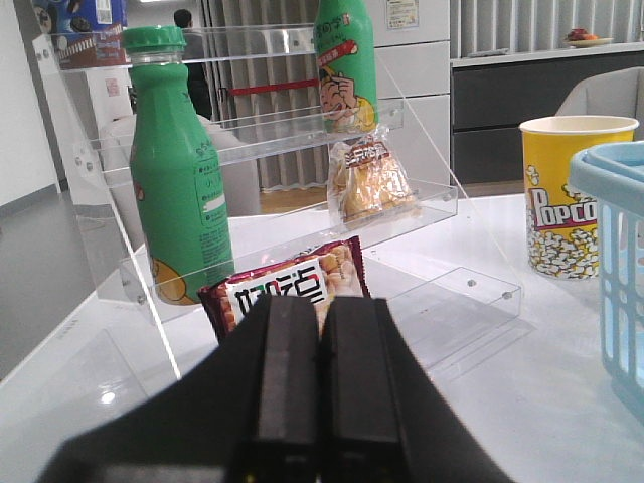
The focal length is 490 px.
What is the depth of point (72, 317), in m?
0.612
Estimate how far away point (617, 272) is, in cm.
36.0
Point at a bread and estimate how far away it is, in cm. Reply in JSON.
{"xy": [370, 181], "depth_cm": 49.5}
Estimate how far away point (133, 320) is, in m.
0.593
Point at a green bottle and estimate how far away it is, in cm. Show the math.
Pixel: (181, 171)
Opposite edges: (129, 171), (219, 155)
Span in the image = sqrt((219 - 129)^2 + (171 - 155)^2) = 91 px
Real span ≈ 6.5 cm
Depth = focal length * real span / span in the image = 490 * 6.5 / 91 = 35.0 cm
